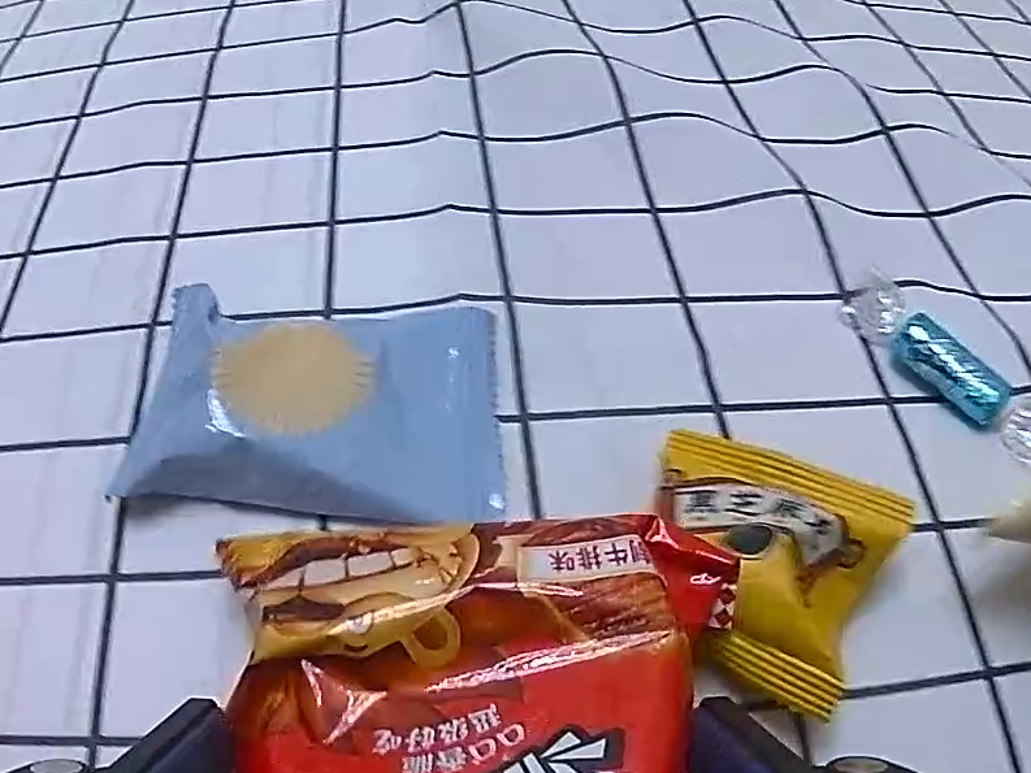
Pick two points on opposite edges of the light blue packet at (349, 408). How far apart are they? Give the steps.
True size ~ 8.1 cm
Edge pixels: (152, 393), (497, 420)
Apparent size = sqrt((497 - 152)**2 + (420 - 393)**2) = 346 px
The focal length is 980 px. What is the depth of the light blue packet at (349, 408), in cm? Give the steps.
Distance = focal length * true size / apparent size = 980 * 8.1 / 346 = 22.9 cm
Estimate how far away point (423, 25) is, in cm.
33.7
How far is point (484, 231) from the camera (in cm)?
26.8
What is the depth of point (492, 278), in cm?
25.8
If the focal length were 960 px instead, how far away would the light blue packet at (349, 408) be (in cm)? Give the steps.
Distance = focal length * true size / apparent size = 960 * 8.1 / 346 = 22.5 cm
